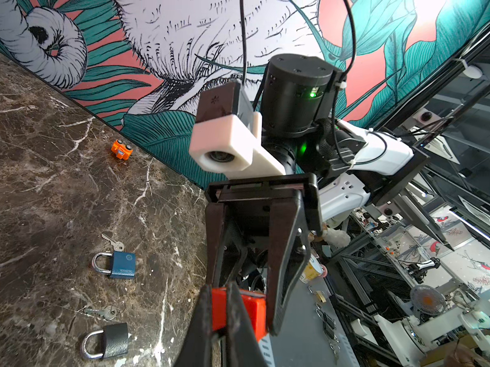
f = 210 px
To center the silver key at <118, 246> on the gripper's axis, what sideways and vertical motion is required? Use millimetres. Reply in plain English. It's 162 mm left and 164 mm down.
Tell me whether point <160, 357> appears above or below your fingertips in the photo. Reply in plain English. Point <160, 357> appears below the fingertips in the photo.
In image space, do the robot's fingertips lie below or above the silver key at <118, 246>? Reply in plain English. The robot's fingertips appear below the silver key at <118, 246> in the photo.
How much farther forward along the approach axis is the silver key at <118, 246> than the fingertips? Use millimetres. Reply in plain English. Something like 200 mm.
